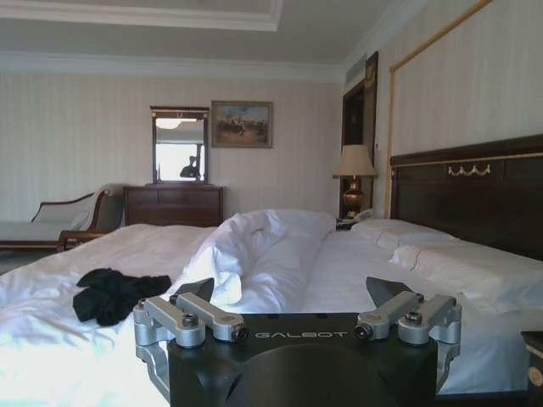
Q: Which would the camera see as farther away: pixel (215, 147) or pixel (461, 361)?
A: Comparing pixel (461, 361) and pixel (215, 147), the more distant object is pixel (215, 147).
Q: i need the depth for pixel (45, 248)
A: In camera coordinates, pixel (45, 248) has a depth of 3.84m.
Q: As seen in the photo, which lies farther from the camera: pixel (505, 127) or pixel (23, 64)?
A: When pixel (505, 127) and pixel (23, 64) are compared by camera distance, the farther is pixel (23, 64).
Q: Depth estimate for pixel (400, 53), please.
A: From where the picture was taken, pixel (400, 53) is about 2.80m away.
